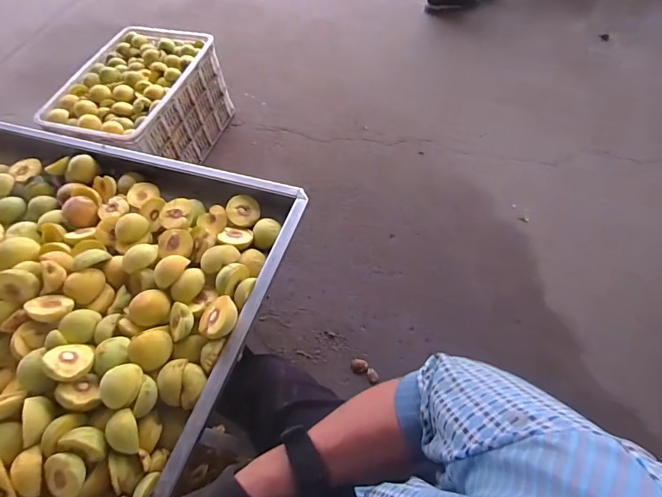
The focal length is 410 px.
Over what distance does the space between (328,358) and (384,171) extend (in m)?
0.65

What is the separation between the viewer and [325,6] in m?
2.06

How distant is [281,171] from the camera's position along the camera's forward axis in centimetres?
138.0

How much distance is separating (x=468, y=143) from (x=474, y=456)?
1.35 metres

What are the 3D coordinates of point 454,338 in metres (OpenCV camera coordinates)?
(0.359, 0.261, 1.181)

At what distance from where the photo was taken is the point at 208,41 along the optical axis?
4.464 feet

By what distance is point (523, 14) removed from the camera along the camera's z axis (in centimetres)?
213.2

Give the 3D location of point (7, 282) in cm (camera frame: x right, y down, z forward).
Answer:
(-50.6, 5.3, 63.5)

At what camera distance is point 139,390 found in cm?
53.3

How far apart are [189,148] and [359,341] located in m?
0.86

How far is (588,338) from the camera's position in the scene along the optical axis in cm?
97.5

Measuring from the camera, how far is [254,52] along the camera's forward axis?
1.91m

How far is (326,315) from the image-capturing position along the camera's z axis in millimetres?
1116

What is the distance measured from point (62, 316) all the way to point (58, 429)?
0.586 feet

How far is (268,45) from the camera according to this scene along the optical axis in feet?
6.36

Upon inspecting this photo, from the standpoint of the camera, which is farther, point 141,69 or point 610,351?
point 141,69

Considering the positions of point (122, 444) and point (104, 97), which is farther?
point (104, 97)

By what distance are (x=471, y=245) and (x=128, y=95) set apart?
44.34 inches

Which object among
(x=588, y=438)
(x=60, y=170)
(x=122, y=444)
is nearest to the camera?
(x=588, y=438)

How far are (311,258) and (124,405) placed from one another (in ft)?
2.70

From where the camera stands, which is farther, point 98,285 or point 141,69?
point 141,69

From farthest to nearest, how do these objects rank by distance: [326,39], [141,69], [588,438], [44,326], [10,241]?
[326,39], [141,69], [10,241], [44,326], [588,438]

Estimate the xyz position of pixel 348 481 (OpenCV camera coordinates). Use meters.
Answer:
(0.016, 0.217, 0.378)
